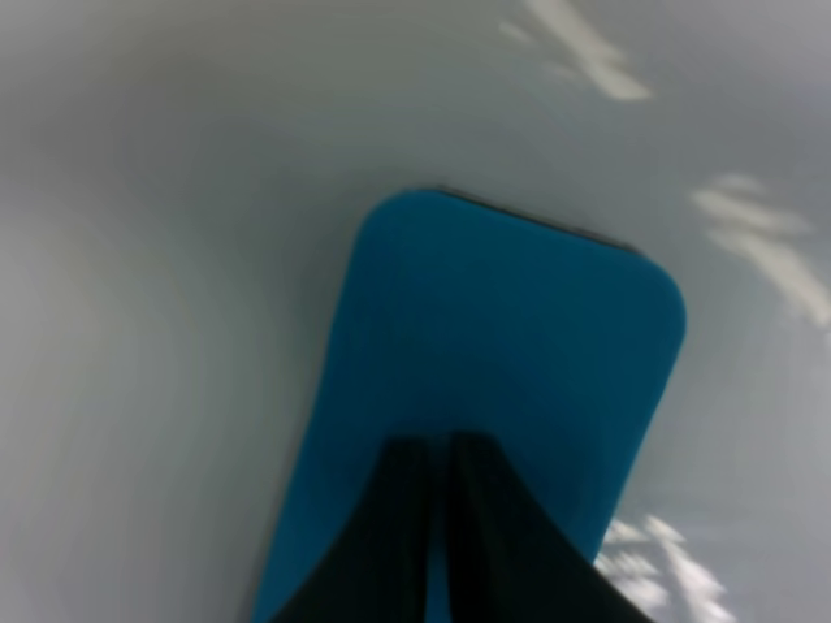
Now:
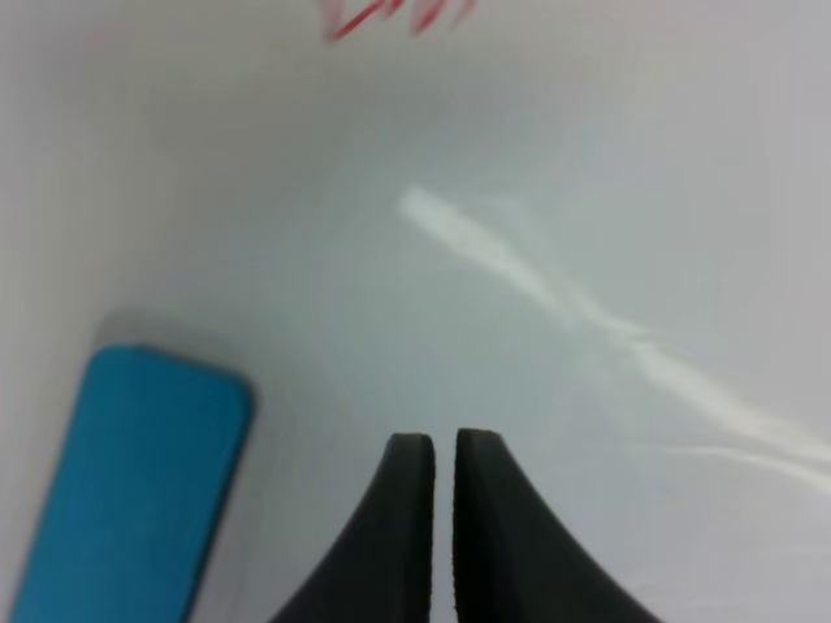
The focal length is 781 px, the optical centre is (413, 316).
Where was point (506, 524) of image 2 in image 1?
on the gripper
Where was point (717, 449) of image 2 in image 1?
out of view
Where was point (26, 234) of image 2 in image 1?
out of view
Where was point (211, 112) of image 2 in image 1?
out of view
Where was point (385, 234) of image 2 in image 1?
out of view
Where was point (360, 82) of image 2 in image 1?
out of view
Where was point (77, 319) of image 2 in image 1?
out of view
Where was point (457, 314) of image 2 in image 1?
out of view
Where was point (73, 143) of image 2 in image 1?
out of view
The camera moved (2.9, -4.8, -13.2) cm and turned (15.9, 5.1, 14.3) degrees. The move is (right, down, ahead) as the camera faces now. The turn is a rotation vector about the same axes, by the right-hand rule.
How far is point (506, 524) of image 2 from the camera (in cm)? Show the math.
Match in image 1: it moves with the camera, so can't triangulate
Depth ≈ 8.9 cm
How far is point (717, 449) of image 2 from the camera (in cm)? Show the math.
Match in image 1: out of view, so can't triangulate
Depth ≈ 26.8 cm
